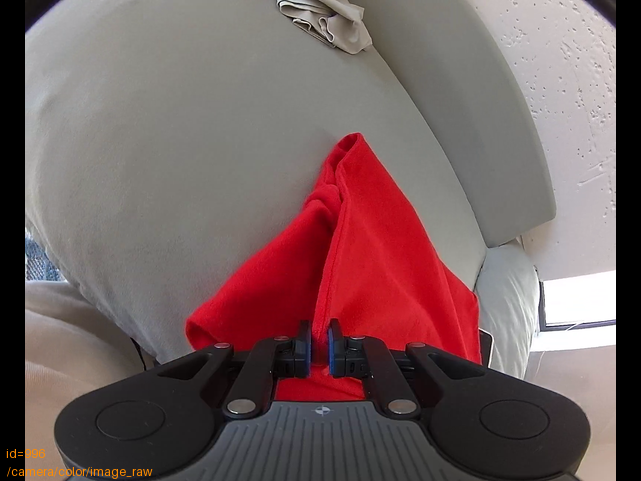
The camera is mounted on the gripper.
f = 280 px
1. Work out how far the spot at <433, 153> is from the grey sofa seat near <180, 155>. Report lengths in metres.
0.476 m.
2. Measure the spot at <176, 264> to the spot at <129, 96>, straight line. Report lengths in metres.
0.120 m.
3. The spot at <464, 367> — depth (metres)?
0.078 m.
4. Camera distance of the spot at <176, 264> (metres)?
0.144 m.
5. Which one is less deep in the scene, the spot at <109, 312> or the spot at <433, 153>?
The spot at <109, 312>.
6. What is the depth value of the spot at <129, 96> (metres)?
0.122 m.
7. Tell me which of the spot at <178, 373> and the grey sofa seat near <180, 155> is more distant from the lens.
The grey sofa seat near <180, 155>.
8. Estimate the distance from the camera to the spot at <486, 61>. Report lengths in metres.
0.403 m.
